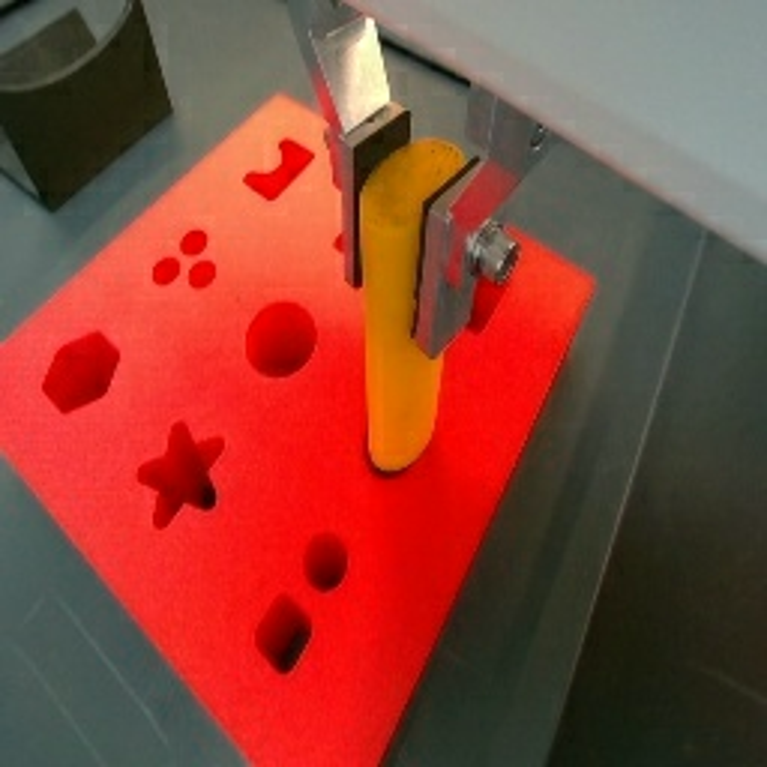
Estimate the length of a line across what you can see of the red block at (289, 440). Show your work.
Physical size ≈ 23.0 cm
Endpoints: (49, 303), (476, 548)
Apparent size = √((476 − 49)² + (548 − 303)²) = 492 px
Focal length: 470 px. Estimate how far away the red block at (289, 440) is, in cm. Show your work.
Distance from the camera = focal length × physical size ÷ apparent size = 470 × 23.0 ÷ 492 = 22.0 cm
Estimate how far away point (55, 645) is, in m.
0.218
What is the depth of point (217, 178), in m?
0.283
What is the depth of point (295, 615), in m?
0.188
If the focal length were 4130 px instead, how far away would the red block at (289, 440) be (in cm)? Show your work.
Distance from the camera = focal length × physical size ÷ apparent size = 4130 × 23.0 ÷ 492 = 193.1 cm
